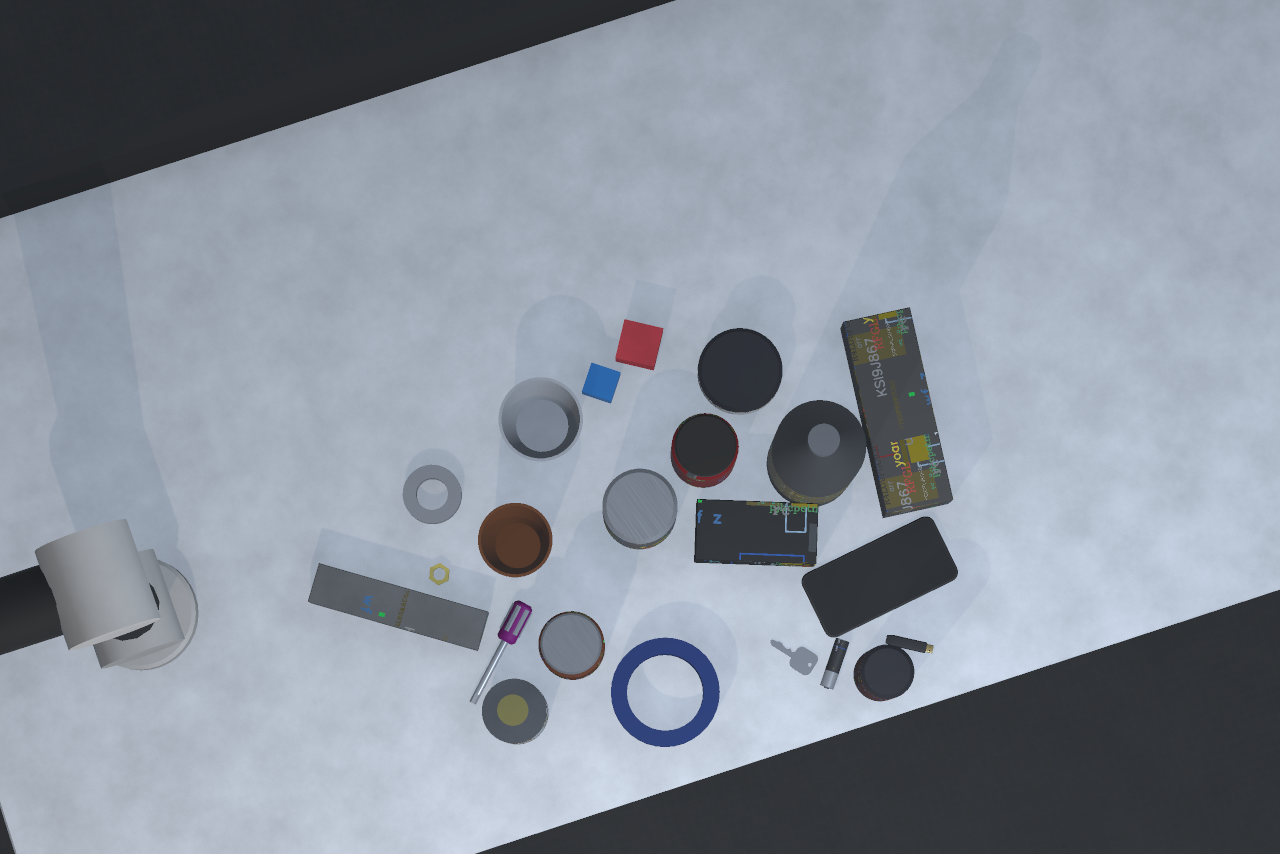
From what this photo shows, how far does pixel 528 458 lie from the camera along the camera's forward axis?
14.367 ft

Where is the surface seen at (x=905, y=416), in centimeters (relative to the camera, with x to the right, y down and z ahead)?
(26.3, -1.0, 439.7)

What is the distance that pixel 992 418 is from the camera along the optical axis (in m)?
4.47

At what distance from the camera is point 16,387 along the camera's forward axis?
446.7 centimetres

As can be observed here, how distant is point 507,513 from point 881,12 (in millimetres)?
640

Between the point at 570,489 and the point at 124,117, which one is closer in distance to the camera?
the point at 570,489

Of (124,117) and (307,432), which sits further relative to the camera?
(124,117)

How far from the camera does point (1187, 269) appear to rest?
4479mm

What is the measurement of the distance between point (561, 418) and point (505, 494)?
0.10 metres

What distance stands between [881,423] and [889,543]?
0.13 meters

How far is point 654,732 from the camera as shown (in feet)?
14.41

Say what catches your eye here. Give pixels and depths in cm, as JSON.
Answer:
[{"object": "box", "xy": [398, 607], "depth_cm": 440.5}, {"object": "block", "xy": [601, 383], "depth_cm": 443.8}]

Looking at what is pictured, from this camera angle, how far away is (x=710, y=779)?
5.32 metres

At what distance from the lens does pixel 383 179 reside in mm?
4485

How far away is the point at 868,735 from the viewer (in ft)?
17.48

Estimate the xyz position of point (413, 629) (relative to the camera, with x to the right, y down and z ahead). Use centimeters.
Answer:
(-22.5, 20.1, 440.3)

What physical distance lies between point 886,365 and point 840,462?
9.19 inches
